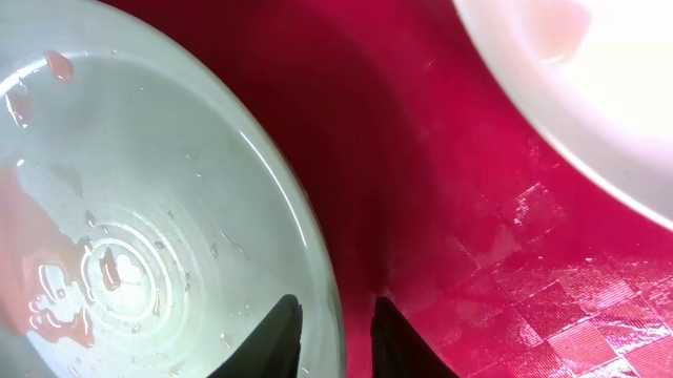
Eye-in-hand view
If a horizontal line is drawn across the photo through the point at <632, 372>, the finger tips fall above it.
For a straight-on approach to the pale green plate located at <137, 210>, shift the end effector 68 millimetres left and 15 millimetres up.
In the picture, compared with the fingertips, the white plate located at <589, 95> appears higher.
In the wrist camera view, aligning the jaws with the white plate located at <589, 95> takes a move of 57 millimetres right and 59 millimetres up.
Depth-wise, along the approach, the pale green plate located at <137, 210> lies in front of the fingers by 32 millimetres.
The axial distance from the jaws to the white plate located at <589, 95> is 6 millimetres.
